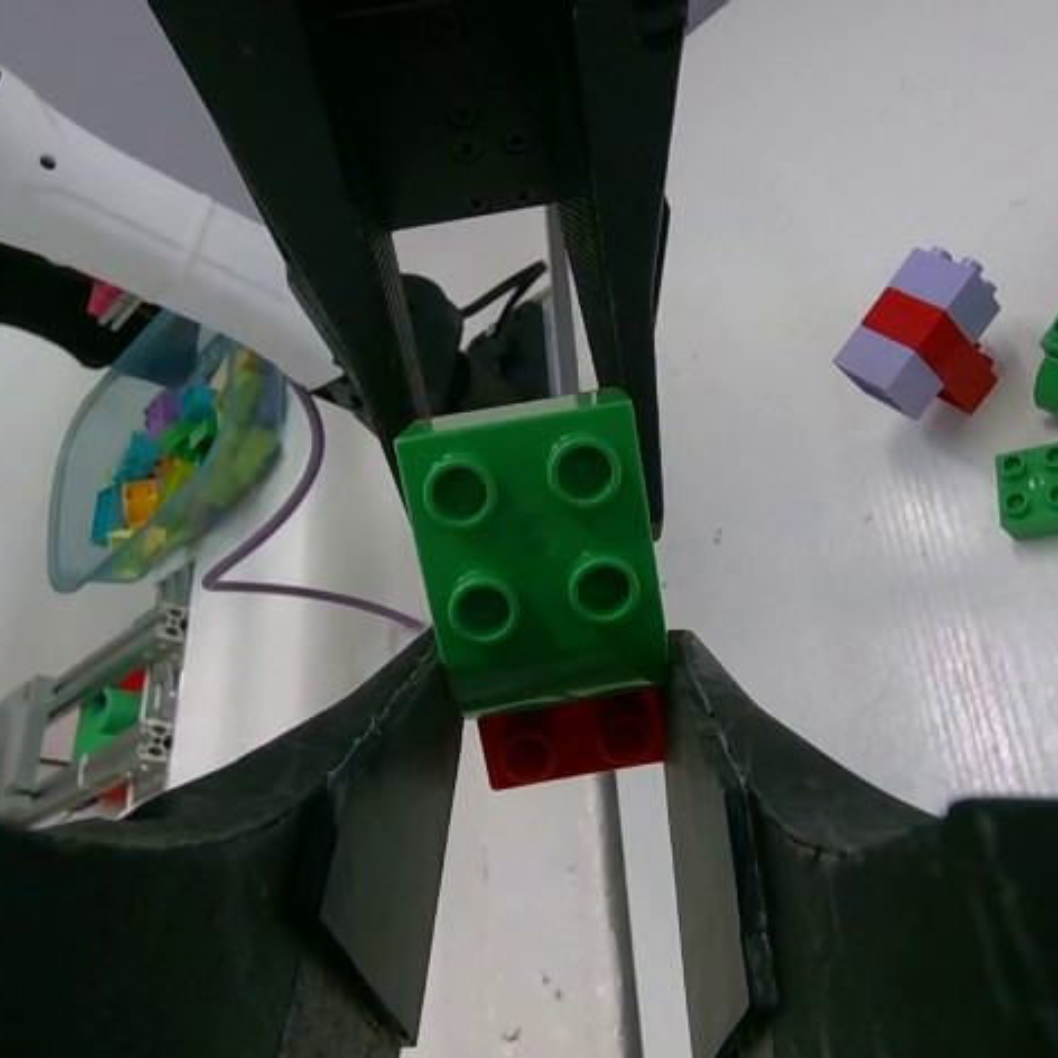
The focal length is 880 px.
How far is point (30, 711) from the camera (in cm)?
99.1
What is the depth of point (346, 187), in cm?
13.1
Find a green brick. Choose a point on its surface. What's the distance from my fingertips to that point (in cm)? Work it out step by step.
Where the fingertips would meet: pixel (564, 643), depth ≈ 14.9 cm
Green brick: pixel (530, 527), depth ≈ 12.2 cm
Ahead = object depth − fingertip depth = 12.2 − 14.9 = -2.7 cm
Right of the fingertips ≈ -0.4 cm
Down from the fingertips ≈ -1.9 cm
Total distance = √(ahead² + right² + down²) = √((-2.7)² + (-0.4)² + (-1.9)²) = 3.3 cm
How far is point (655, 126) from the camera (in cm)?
12.8
